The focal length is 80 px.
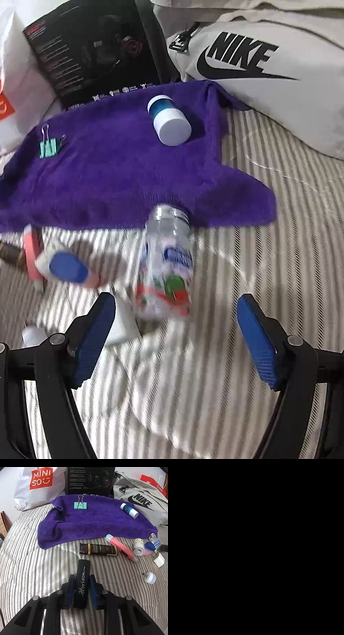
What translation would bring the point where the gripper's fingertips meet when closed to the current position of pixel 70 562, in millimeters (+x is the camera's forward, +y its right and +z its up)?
(12, -20, 24)

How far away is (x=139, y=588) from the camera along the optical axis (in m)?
0.116

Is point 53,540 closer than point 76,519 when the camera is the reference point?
Yes

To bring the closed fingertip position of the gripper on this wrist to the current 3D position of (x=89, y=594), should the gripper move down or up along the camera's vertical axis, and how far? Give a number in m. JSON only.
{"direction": "down", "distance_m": 0.023}

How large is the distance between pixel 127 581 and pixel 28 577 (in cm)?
18.6

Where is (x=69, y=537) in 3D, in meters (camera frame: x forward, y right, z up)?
(0.160, -0.030, 0.027)

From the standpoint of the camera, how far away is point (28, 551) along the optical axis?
14.6 cm

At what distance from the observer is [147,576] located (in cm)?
11.4

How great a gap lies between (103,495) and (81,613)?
0.455 m

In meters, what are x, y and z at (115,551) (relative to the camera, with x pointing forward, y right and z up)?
(0.150, 0.063, 0.001)

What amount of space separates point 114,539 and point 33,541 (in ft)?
0.605

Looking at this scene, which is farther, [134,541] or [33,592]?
[134,541]

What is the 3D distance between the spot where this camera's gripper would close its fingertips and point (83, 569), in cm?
1.6

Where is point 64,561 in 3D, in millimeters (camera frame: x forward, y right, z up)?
(139, -35, -18)

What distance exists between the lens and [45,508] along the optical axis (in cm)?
25.3

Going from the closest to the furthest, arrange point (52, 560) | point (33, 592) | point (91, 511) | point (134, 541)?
point (33, 592) < point (52, 560) < point (134, 541) < point (91, 511)

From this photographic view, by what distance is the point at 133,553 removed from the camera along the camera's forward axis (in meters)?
0.162

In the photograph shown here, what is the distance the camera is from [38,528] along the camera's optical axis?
122 mm

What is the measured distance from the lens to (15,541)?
0.159 m

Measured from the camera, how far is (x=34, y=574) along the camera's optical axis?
0.118 m

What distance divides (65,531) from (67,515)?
0.313ft

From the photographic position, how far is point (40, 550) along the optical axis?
0.148 m

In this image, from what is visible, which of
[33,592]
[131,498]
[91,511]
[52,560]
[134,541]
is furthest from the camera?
[131,498]

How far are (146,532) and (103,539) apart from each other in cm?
14.6

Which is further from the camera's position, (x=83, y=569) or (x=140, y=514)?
(x=140, y=514)

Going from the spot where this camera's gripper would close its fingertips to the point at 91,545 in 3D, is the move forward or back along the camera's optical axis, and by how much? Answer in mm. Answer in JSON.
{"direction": "forward", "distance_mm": 24}

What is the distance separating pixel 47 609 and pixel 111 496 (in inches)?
20.60
